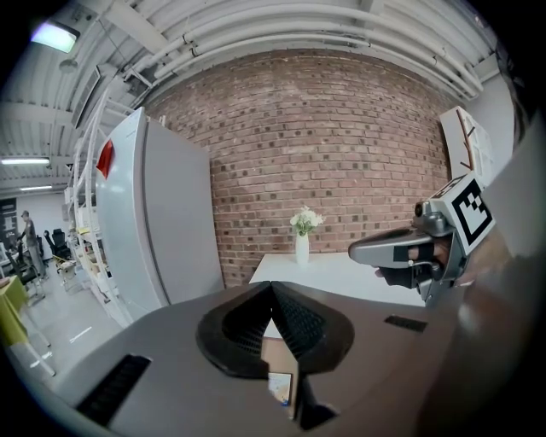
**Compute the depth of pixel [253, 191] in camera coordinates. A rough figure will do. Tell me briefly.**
The depth of pixel [253, 191] is 34 inches.

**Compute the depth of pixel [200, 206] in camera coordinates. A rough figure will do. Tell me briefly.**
The depth of pixel [200, 206] is 29 inches.

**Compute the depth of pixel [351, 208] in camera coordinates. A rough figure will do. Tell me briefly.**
The depth of pixel [351, 208] is 31 inches.

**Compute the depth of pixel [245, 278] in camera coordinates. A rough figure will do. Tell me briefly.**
The depth of pixel [245, 278] is 39 inches.

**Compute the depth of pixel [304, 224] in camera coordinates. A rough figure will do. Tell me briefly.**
The depth of pixel [304, 224] is 25 inches.

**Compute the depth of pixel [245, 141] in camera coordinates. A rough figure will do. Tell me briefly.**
The depth of pixel [245, 141] is 33 inches.

